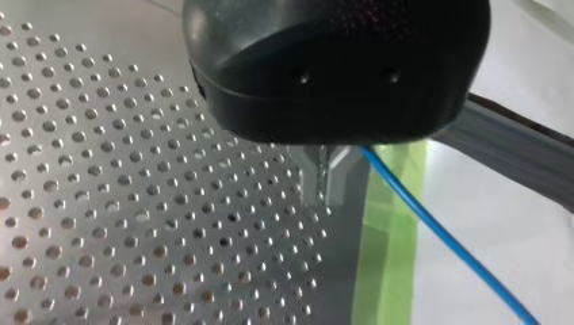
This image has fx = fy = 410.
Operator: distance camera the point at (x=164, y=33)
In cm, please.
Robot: 34.2 cm
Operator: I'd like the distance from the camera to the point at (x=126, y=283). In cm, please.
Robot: 26.5 cm
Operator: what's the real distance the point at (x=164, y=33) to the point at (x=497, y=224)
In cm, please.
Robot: 34.2 cm
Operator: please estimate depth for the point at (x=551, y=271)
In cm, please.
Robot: 38.9 cm
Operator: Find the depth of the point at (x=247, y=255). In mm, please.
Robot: 298 mm
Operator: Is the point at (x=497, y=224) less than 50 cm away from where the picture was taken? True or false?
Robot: true
